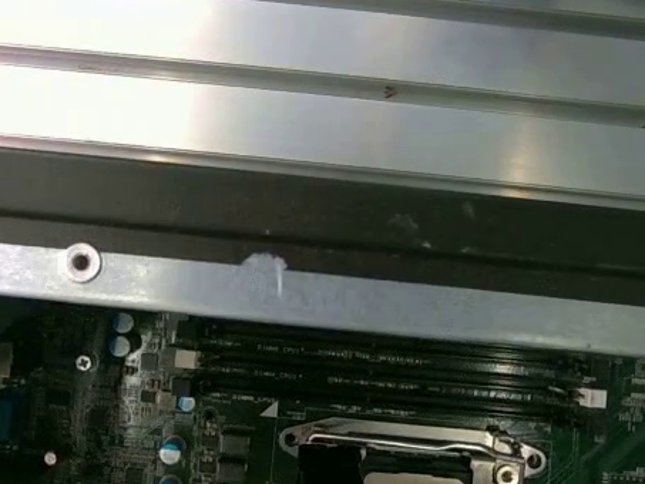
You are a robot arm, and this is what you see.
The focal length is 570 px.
What's the distance to the spot at pixel (190, 111) from the camera position? Answer: 24.4 cm
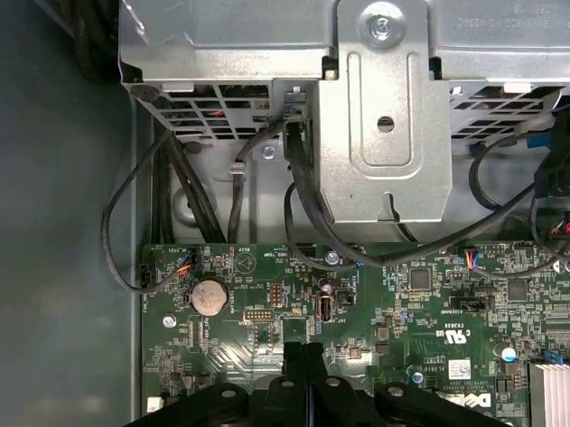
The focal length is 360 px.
What's the distance to the spot at pixel (223, 336) from the camera position? Answer: 20.5 cm
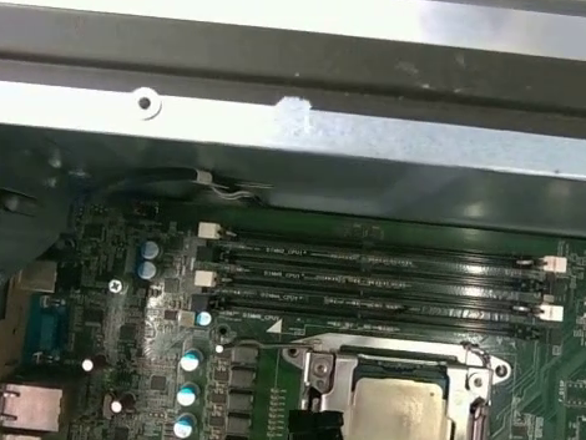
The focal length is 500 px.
What's the distance to the spot at pixel (481, 69) from the camera position? Answer: 7.7 cm
